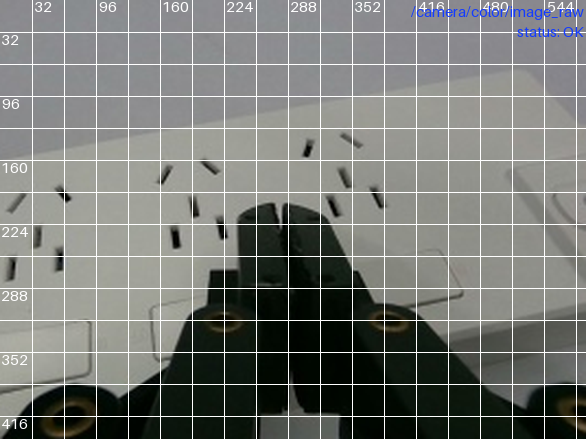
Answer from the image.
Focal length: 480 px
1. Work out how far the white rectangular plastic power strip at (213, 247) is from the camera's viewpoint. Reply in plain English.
It's roughly 0.121 metres from the lens.
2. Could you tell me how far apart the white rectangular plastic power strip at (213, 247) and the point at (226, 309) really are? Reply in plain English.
Around 0.051 metres.
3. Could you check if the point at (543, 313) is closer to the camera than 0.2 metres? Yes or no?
Yes
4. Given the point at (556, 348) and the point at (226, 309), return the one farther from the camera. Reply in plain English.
That would be the point at (556, 348).
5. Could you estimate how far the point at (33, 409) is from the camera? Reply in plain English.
Depth: 0.054 metres.
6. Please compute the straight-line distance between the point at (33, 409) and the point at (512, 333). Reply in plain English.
It comes to 0.103 metres.
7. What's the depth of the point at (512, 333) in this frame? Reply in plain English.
Close to 0.117 metres.
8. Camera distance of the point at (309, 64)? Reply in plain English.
About 0.210 metres from the camera.
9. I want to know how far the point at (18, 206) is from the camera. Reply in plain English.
Around 0.128 metres.
